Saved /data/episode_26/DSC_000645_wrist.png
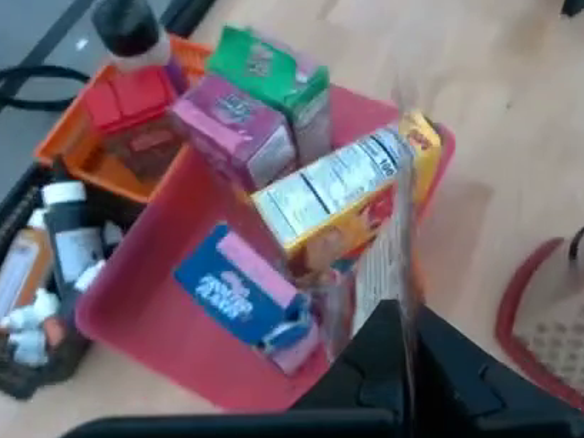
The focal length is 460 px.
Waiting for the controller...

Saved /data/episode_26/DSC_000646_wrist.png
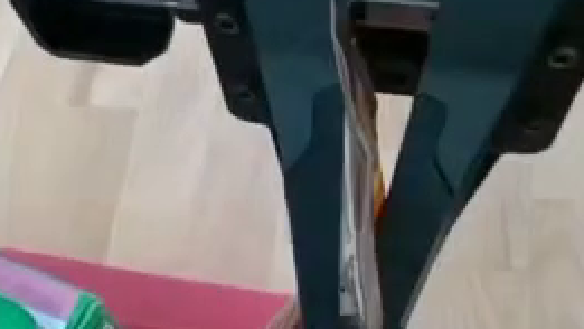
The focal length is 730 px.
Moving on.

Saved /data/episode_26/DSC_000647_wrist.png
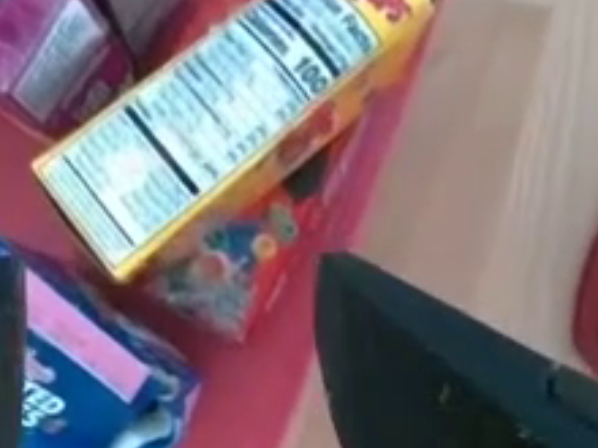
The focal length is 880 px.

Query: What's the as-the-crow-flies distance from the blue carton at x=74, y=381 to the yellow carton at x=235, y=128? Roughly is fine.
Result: Looks like 3in.
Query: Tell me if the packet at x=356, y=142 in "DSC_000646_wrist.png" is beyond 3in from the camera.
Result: Yes
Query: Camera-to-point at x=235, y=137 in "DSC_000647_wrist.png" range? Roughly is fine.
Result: Depth: 10in.
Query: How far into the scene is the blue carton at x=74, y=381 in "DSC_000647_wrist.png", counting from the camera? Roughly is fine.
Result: Close to 9in.
